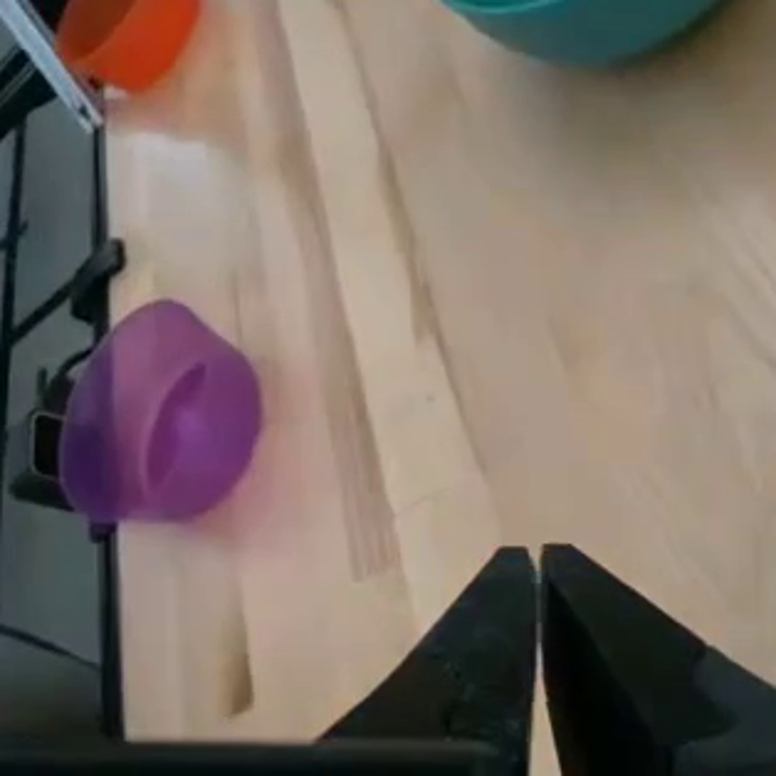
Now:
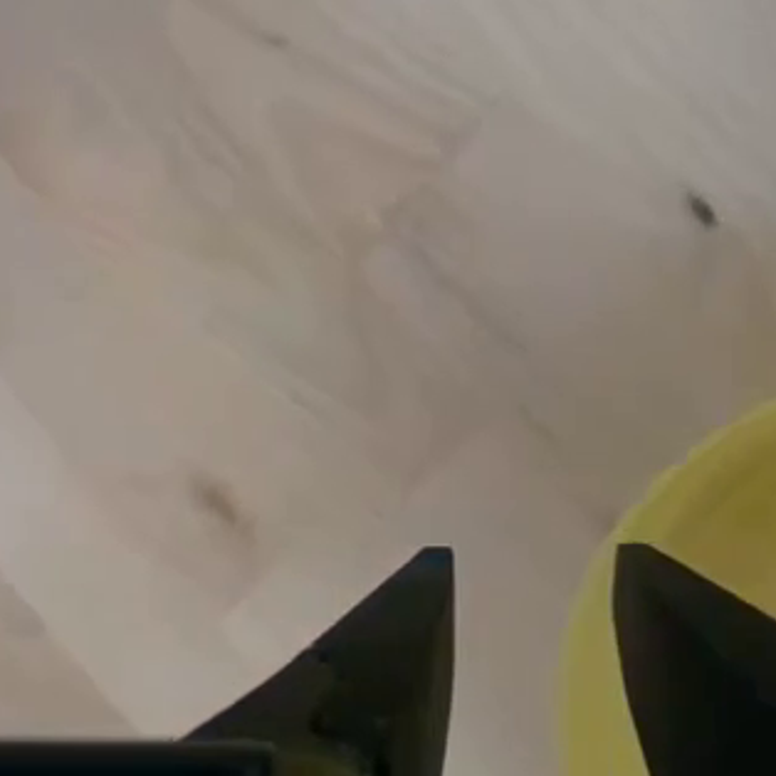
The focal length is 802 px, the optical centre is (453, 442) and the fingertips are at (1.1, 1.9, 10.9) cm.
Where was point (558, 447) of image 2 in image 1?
out of view
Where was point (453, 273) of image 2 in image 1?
out of view
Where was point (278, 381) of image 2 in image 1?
[683, 564]
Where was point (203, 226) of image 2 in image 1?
[676, 448]
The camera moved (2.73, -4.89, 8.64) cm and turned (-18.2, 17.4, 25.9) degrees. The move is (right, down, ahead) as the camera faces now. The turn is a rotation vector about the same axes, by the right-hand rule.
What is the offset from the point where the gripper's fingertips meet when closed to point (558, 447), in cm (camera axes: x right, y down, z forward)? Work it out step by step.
Match in image 1: out of view, so can't triangulate
Depth by eye ≈ 16.8 cm
Right of the camera = (x - centre x) * depth / focal length = (558 - 453) * 16.8 / 802 = 2.2 cm
Down from the camera = (y - centre y) * depth / focal length = (447 - 442) * 16.8 / 802 = 0.1 cm
Offset = (right, down, depth) - fingertips = (2.2, 0.1, 16.8) - (1.1, 1.9, 10.9) = (1.1, -1.8, 5.9) cm
Between the fingers? no
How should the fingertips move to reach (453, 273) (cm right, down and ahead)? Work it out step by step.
Match in image 1: out of view, so can't triangulate
Depth by eye ≈ 16.9 cm
Right of the camera = (x - centre x) * depth / focal length = (453 - 453) * 16.9 / 802 = 0.0 cm
Down from the camera = (y - centre y) * depth / focal length = (273 - 442) * 16.9 / 802 = -3.6 cm
Offset = (right, down, depth) - fingertips = (0.0, -3.6, 16.9) - (1.1, 1.9, 10.9) = (-1.1, -5.5, 6.0) cm
Between the fingers? no
